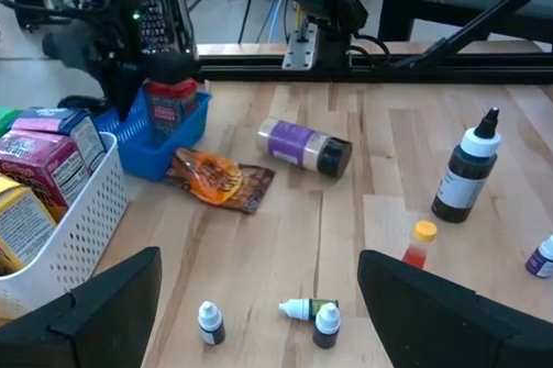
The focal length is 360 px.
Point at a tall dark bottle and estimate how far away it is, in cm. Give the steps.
Pixel: (473, 158)
Endpoints: (443, 218), (497, 109)
Apparent size = sqrt((497 - 443)**2 + (218 - 109)**2) = 122 px
Physical size ~ 11.4 cm
Depth = focal length * physical size / apparent size = 360 * 11.4 / 122 = 33.6 cm
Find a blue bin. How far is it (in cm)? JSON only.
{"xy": [145, 158], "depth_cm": 43.1}
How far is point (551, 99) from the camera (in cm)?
50.1
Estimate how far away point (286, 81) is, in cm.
61.7
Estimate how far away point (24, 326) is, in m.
0.061
